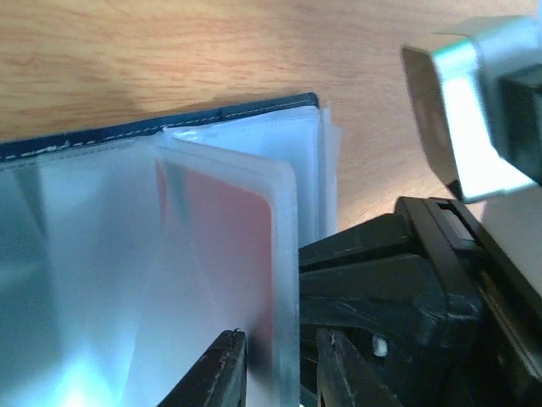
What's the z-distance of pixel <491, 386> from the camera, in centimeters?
Depth: 9.3 cm.
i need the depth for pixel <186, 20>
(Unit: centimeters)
Roughly 12.6 cm.
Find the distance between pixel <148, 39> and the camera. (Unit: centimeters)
11.7 cm, roughly.
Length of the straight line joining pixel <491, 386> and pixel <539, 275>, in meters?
My estimate is 0.031 m.
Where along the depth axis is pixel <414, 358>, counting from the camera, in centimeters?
About 10.0 cm from the camera.
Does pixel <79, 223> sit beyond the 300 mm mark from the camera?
No.
